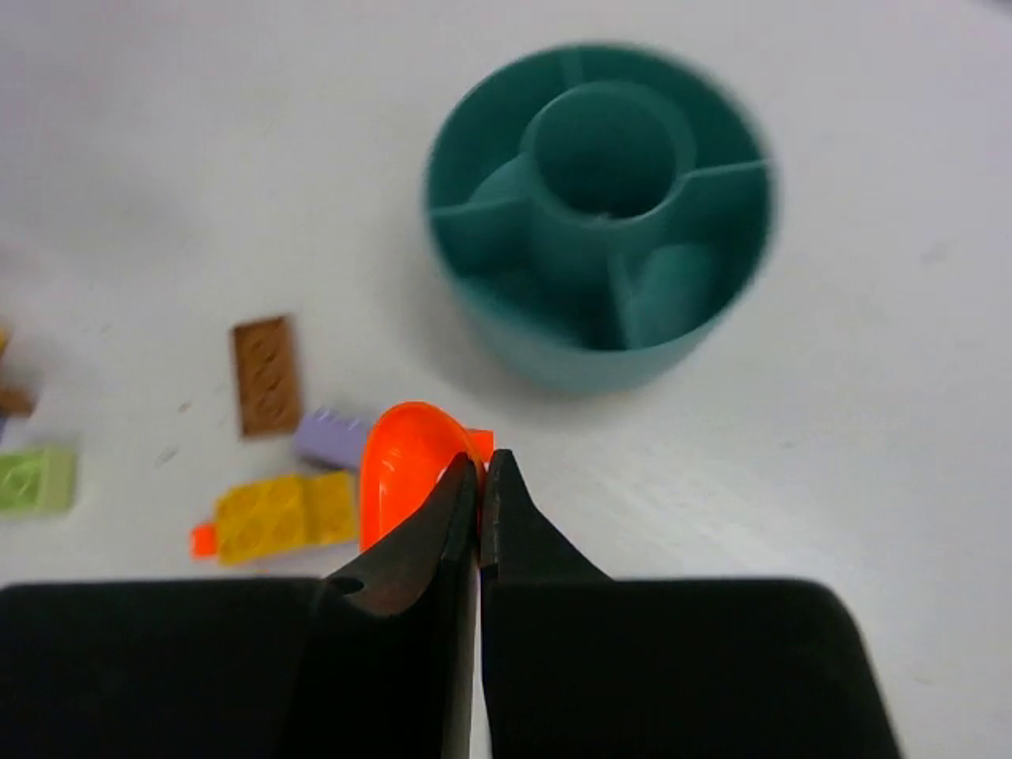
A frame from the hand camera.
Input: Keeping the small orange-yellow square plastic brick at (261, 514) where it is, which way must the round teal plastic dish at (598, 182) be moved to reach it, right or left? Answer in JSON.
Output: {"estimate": "left"}
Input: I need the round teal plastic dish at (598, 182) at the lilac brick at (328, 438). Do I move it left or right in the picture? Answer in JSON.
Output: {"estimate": "left"}
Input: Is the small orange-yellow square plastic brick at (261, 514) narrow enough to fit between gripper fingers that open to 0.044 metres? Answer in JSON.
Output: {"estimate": true}
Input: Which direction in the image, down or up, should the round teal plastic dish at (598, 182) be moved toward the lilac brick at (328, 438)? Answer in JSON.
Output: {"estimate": "down"}
